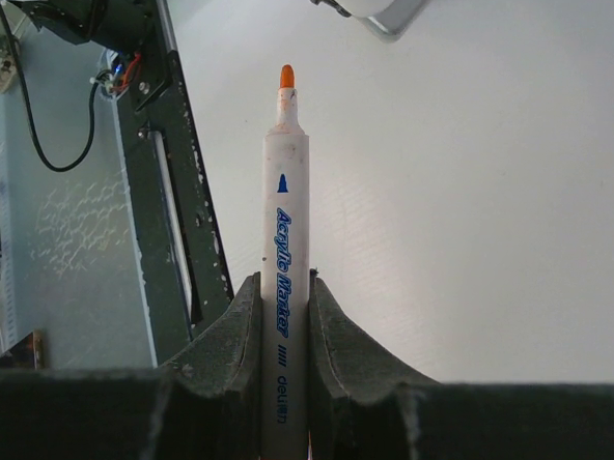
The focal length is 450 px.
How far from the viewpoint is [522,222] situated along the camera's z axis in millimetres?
278

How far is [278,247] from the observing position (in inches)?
4.59

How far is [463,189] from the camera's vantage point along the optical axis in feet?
0.989

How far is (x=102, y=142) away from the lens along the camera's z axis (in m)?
0.588

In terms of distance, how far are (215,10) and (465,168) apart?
1.113 ft

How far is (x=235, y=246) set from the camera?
0.421m

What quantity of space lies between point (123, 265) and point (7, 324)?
33.6cm

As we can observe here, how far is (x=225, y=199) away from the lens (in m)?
0.437

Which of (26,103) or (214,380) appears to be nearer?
(214,380)

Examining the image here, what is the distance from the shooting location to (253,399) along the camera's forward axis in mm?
79

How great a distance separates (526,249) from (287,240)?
0.210 meters

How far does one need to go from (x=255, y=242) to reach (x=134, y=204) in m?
0.200

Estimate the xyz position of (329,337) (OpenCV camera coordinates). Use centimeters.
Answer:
(0.5, 2.3, 9.4)

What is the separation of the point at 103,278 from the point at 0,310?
32.3 cm

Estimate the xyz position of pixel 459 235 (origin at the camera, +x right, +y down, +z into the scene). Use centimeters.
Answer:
(10.1, 0.4, 29.9)

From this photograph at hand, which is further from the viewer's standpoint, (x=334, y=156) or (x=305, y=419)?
(x=334, y=156)

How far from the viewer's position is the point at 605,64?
0.860 feet

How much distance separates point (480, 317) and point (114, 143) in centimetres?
48.5

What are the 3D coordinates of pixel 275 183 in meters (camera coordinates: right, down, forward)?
(-0.008, -0.012, 0.118)

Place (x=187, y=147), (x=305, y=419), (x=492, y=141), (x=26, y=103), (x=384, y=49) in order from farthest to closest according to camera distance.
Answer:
(x=26, y=103) → (x=187, y=147) → (x=384, y=49) → (x=492, y=141) → (x=305, y=419)

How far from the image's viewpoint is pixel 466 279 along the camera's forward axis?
0.293m

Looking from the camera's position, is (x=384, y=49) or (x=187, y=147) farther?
(x=187, y=147)

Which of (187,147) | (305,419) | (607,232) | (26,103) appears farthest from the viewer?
(26,103)
